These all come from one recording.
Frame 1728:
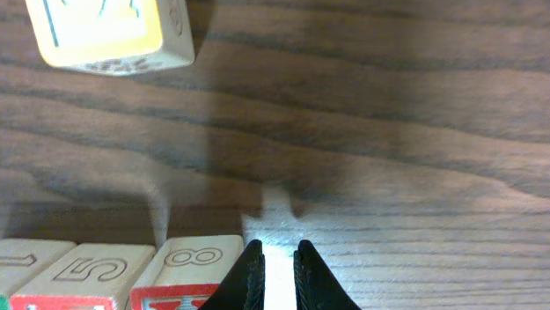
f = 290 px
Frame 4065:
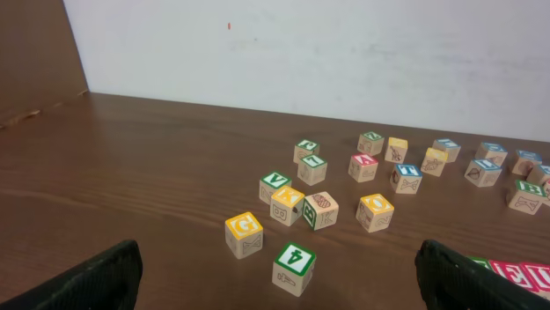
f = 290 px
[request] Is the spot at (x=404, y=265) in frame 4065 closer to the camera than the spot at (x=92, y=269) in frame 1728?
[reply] No
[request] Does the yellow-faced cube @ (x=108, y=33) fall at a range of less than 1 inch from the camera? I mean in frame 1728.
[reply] No
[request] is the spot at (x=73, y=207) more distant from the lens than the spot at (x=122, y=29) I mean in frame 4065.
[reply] No
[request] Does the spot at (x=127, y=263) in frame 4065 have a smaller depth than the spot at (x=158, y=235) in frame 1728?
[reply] Yes
